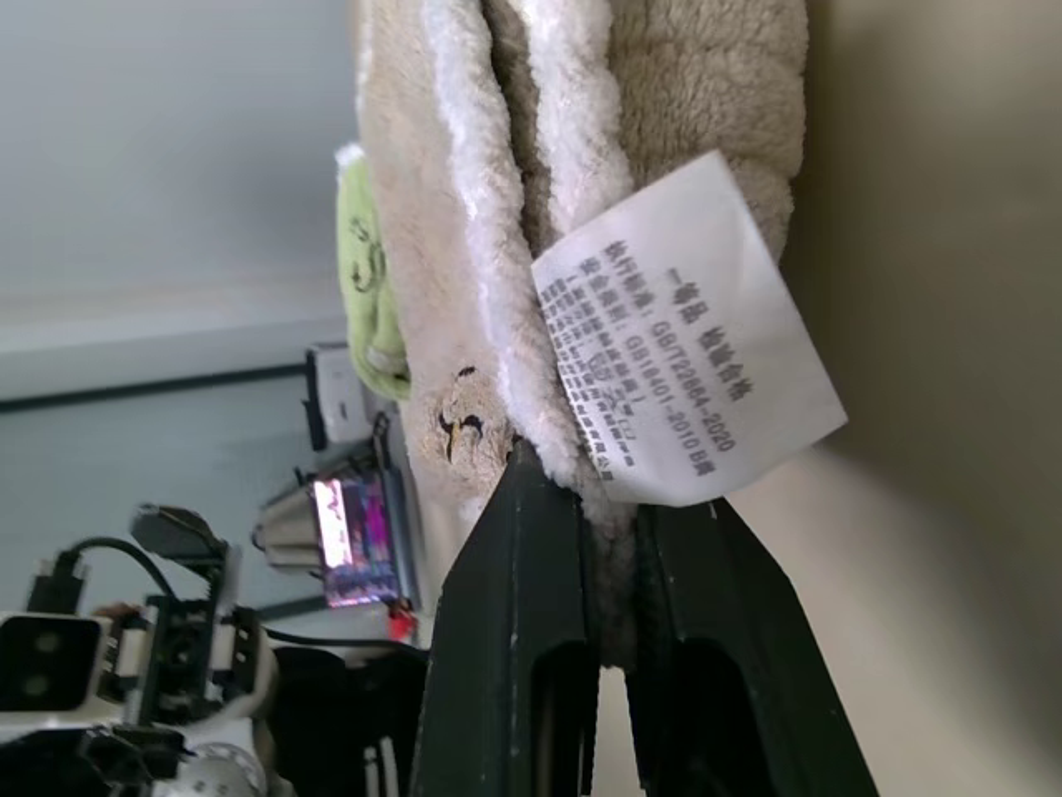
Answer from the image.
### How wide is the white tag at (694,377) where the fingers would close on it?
0.9 inches

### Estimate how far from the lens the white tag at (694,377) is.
2.4 inches

